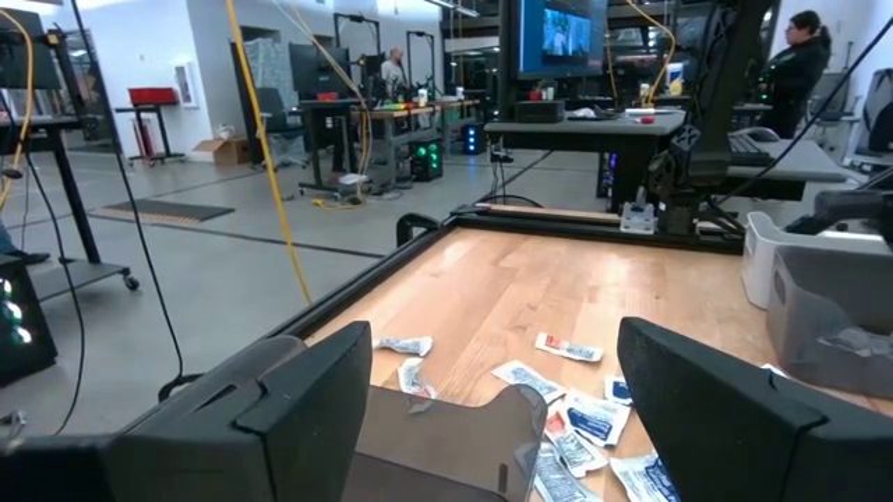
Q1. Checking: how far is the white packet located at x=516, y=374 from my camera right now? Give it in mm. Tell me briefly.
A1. Roughly 396 mm.

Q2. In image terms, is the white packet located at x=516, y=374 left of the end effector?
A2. no

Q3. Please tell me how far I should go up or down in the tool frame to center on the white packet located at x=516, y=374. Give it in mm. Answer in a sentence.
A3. You need 178 mm down.

